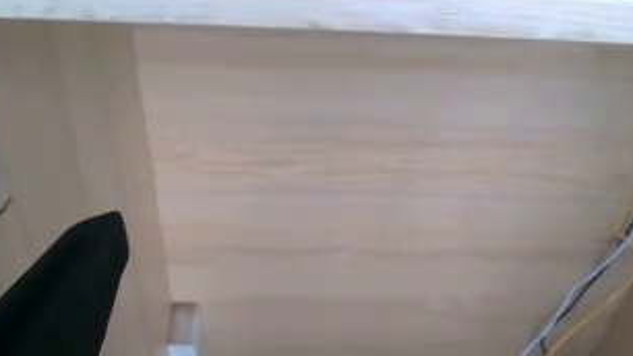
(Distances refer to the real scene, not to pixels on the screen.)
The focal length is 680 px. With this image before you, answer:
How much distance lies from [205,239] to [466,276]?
1.267 ft

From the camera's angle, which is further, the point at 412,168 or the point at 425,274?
the point at 425,274

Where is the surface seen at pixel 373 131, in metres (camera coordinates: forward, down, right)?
(0.822, -0.051, 0.065)

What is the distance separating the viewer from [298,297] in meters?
1.005

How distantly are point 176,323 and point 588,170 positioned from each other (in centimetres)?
60.0

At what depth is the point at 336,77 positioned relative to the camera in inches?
30.40

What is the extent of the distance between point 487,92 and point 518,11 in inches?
22.28

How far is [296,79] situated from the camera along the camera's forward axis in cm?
76.7

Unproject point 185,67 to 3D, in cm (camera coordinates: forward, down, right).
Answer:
(74.4, -11.2, -13.9)

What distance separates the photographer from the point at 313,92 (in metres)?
0.781

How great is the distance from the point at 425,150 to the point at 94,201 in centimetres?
41.9

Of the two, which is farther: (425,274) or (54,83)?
(425,274)

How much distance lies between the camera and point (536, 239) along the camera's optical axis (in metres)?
0.962

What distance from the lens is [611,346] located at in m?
1.078

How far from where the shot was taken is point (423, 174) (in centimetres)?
87.2

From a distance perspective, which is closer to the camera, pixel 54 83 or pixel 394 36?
pixel 54 83

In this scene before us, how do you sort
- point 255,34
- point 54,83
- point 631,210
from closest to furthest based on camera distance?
point 54,83
point 255,34
point 631,210

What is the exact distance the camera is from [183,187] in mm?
850

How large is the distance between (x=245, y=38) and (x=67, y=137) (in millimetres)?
272

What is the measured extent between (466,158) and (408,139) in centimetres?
8.3

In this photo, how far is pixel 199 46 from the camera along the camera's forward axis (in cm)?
73.2

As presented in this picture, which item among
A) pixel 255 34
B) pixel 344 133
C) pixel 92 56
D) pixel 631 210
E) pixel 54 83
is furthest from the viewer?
pixel 631 210

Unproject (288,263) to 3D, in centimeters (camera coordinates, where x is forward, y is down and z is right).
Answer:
(95.8, 12.4, -4.2)
